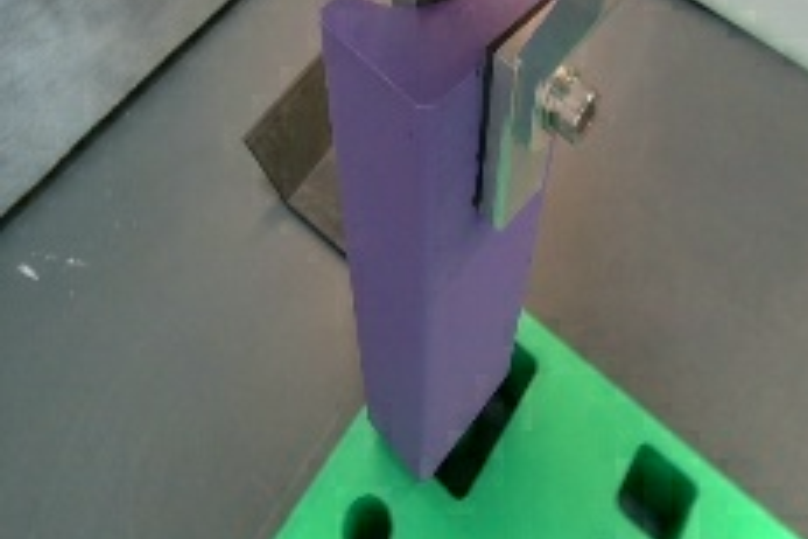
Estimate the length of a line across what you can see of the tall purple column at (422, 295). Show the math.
Real span ≈ 14.1 cm
Opposite edges: (414, 470), (437, 5)
Span in the image = √((437 - 414)² + (470 - 5)²) = 466 px
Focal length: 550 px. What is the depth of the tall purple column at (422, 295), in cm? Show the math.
Distance = focal length · real span / span in the image = 550 · 14.1 / 466 = 16.6 cm
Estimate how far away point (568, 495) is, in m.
0.230
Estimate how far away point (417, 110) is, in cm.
11.6
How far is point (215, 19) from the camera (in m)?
0.449
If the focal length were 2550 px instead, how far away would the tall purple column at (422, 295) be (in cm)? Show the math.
Distance = focal length · real span / span in the image = 2550 · 14.1 / 466 = 77.2 cm
